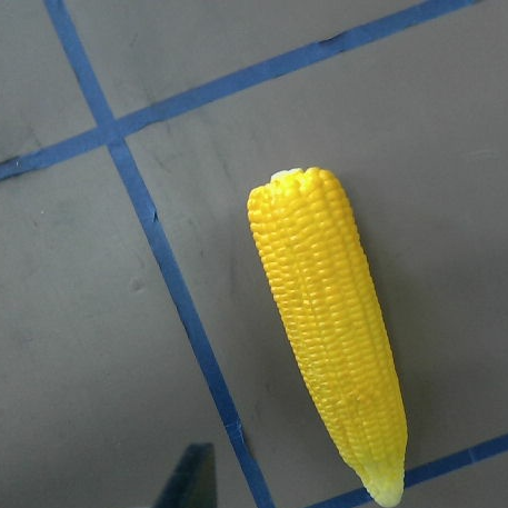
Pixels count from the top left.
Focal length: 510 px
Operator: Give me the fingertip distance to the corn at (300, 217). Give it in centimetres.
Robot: 11.2 centimetres
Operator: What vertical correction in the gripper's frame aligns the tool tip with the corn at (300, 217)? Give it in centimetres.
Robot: up by 7.3 centimetres
